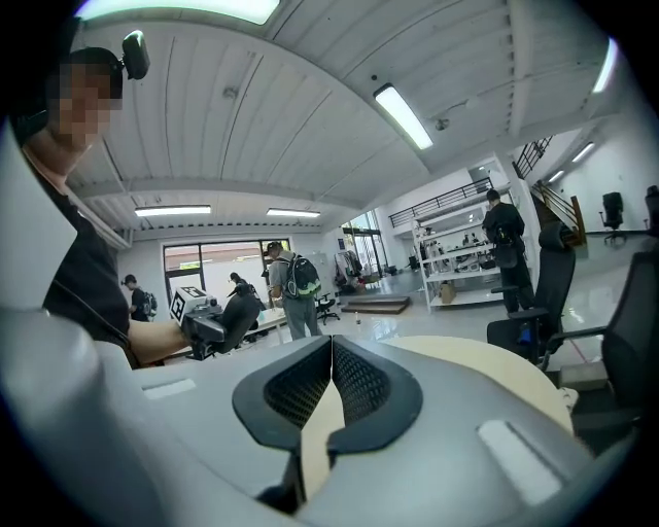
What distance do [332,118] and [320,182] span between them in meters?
1.419

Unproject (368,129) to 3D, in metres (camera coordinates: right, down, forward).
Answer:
(0.496, -1.751, 1.672)

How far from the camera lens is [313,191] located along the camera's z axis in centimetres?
316.0

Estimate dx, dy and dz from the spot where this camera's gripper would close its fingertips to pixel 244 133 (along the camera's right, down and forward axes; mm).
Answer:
(-978, -1511, 1235)

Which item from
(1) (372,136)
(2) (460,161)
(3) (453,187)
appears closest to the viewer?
(1) (372,136)

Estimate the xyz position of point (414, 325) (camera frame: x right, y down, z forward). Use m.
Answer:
(1.449, 1.132, 2.387)

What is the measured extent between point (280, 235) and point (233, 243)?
4.735ft

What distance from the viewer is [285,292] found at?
169.4 cm

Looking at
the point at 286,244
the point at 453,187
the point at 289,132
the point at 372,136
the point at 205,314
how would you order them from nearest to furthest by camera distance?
1. the point at 205,314
2. the point at 289,132
3. the point at 372,136
4. the point at 286,244
5. the point at 453,187

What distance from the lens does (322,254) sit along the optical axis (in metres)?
5.032

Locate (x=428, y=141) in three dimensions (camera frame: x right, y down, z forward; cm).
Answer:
(126.0, -153.3, 150.5)

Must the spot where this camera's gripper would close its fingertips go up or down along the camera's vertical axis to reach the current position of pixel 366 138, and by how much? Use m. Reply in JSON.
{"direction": "up", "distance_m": 1.795}

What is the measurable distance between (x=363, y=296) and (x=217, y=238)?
449.4 centimetres

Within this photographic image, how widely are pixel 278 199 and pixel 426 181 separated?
10.363 ft

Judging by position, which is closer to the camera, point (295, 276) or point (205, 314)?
point (205, 314)

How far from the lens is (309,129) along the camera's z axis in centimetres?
154.4

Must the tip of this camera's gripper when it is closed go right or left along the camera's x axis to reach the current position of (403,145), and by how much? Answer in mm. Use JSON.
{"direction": "right", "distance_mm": 1041}

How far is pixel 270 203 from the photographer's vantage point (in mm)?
3180

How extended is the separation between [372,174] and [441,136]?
145.2 cm

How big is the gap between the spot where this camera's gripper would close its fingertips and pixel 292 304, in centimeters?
173.8

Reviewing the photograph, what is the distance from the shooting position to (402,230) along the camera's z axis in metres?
5.936

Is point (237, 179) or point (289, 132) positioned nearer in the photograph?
point (289, 132)

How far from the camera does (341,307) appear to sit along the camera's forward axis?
15.548 ft

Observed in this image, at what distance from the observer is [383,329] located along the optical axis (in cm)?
260.2

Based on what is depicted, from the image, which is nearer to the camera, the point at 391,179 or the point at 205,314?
the point at 205,314

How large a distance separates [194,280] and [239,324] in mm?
4439

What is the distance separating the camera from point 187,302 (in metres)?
0.245
